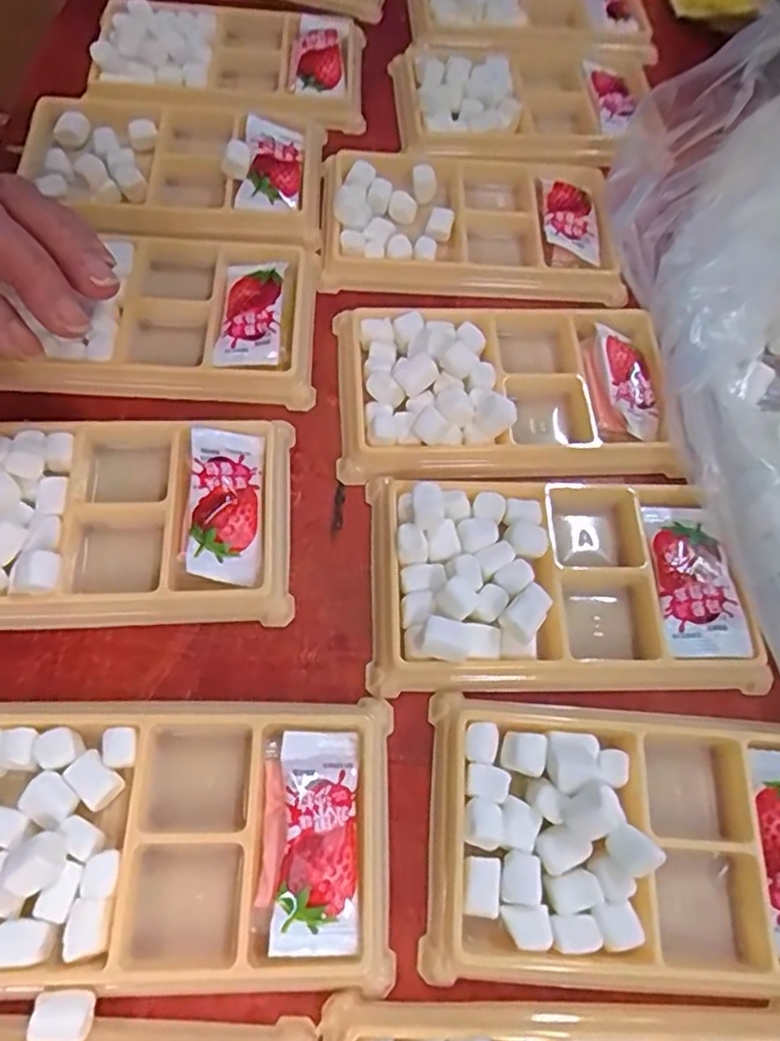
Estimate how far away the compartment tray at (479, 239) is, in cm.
30.3
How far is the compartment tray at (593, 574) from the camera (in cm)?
23.0
